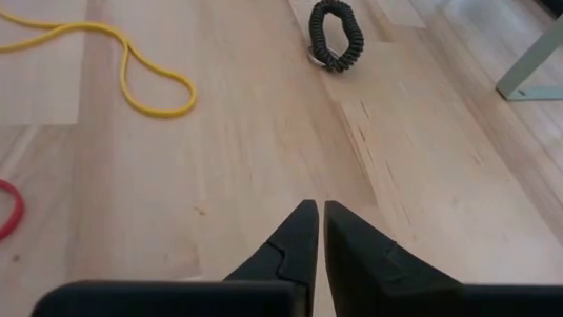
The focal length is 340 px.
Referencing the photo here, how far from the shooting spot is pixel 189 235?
5.62 inches

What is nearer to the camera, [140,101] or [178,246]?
[178,246]

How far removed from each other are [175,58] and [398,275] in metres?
0.181

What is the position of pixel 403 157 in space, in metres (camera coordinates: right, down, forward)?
(0.073, -0.001, 0.201)

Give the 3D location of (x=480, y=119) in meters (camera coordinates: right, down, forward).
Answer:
(0.147, -0.029, 0.246)

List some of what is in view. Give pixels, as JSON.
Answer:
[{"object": "coiled black band", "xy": [336, 35]}]

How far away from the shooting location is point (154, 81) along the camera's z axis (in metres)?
0.186

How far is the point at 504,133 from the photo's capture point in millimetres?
243

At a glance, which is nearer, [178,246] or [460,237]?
[178,246]

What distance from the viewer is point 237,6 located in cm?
24.7

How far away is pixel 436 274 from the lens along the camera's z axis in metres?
0.061

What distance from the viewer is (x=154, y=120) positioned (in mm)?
172

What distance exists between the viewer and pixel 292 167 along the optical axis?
0.578ft

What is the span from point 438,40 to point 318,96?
0.525ft

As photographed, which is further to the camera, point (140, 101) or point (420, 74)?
point (420, 74)

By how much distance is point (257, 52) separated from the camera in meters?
0.223

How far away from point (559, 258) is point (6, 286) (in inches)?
10.25

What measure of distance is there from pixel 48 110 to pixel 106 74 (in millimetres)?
34
